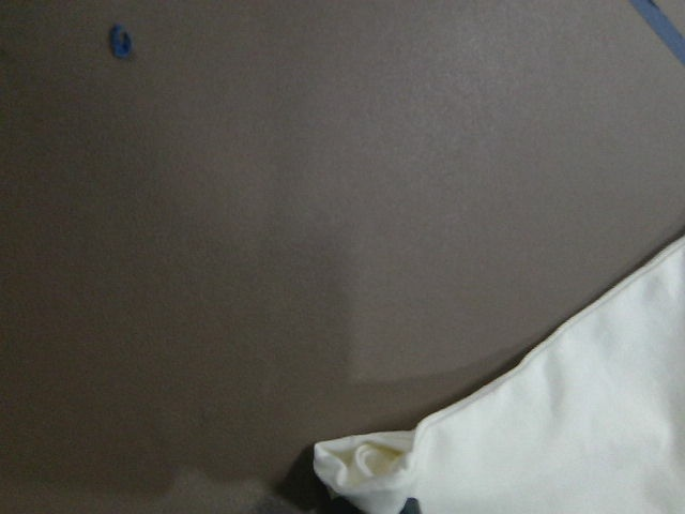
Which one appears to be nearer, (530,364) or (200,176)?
(200,176)

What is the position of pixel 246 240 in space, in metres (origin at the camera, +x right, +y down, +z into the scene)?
(-0.029, -0.006, 0.151)

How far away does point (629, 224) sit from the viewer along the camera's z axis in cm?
21.4

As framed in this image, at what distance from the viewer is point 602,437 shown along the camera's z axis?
0.204 m

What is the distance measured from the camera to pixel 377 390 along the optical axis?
6.68 inches

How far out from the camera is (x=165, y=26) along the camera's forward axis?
0.140 m

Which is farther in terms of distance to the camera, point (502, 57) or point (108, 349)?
point (502, 57)

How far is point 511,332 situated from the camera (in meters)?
0.191

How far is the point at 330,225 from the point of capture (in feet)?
0.529

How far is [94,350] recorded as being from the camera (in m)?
0.136

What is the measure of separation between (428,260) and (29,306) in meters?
0.122

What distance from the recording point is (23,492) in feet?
0.427

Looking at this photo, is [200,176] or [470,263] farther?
[470,263]

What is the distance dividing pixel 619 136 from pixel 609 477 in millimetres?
142

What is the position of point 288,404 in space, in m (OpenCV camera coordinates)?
(-0.017, 0.046, 0.158)

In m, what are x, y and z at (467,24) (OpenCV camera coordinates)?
(0.044, -0.084, 0.177)

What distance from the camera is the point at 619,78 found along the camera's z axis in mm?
207

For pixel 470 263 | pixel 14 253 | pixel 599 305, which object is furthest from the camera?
pixel 599 305

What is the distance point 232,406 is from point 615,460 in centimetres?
16.3

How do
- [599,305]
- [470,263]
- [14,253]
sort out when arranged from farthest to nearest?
[599,305] > [470,263] > [14,253]

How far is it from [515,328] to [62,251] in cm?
15.6

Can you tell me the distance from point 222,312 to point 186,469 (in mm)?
47

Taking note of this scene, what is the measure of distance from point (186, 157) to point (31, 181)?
4.0 centimetres
